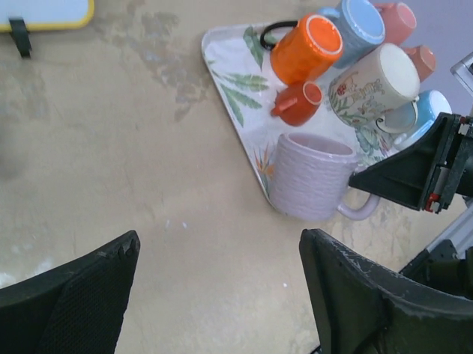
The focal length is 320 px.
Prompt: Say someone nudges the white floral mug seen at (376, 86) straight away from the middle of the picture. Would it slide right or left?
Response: right

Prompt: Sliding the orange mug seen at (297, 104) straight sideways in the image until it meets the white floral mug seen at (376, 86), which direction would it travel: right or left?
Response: right

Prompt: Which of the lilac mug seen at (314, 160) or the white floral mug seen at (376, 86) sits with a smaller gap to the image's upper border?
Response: the white floral mug

